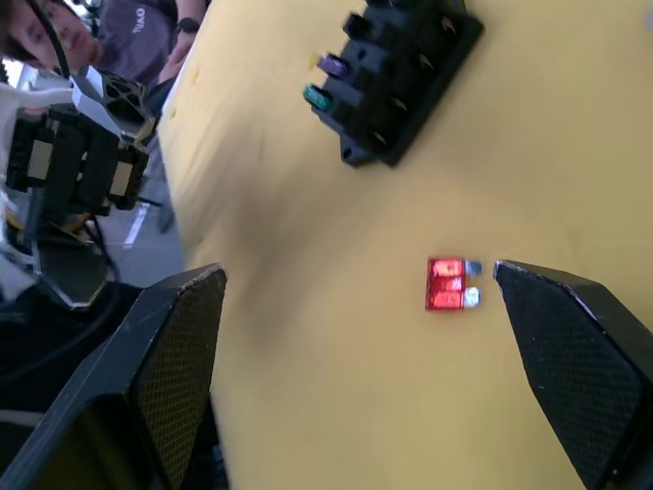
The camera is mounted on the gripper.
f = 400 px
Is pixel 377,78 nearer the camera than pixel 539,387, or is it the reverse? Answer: pixel 539,387
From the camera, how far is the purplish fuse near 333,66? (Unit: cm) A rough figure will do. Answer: 17
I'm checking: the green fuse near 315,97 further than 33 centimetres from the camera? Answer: No
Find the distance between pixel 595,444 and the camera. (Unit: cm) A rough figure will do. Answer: 7
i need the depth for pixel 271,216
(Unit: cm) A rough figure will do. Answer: 24
